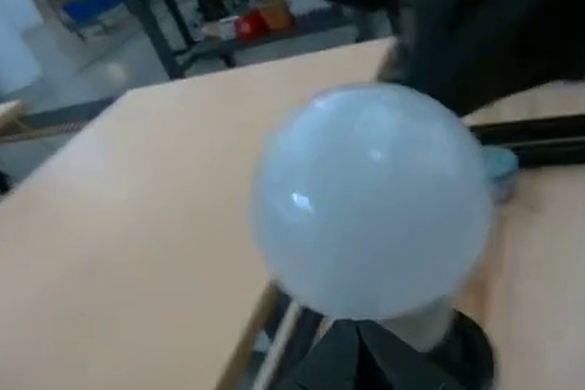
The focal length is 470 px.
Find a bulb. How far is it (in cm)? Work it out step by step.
Location: (369, 199)
Edges: (252, 201), (493, 201)
Span in pixels = 493 - 252 = 241 px
True span ≈ 5.9 cm
Distance from the camera = focal length * true span / span in pixels = 470 * 5.9 / 241 = 11.5 cm
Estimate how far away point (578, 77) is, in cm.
16.7
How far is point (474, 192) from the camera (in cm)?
11.1
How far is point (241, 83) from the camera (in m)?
1.002
